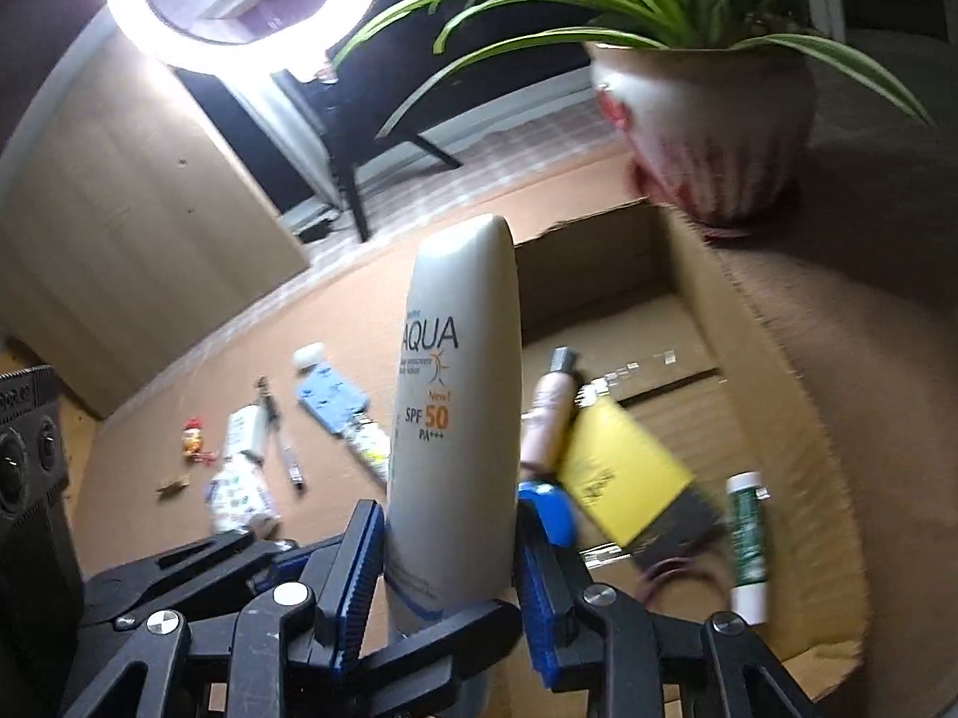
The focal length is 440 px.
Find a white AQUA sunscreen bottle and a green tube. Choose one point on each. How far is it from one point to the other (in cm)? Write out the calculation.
White AQUA sunscreen bottle: pixel (456, 404), depth ~ 10.0 cm
Green tube: pixel (749, 546), depth ~ 14.9 cm
Offset across the image ~ 14.7 cm
Depth offset = 14.9 - 10.0 = 4.9 cm
Straight-line distance = sqrt(offset across the image**2 + depth offset**2) = sqrt(14.7**2 + 4.9**2) = 15.5 cm
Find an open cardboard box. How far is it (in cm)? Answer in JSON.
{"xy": [760, 348], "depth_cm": 16.1}
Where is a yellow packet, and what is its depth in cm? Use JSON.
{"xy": [626, 475], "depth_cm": 20.7}
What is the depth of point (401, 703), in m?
0.071
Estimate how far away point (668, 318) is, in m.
0.242
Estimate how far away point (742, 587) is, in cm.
14.1
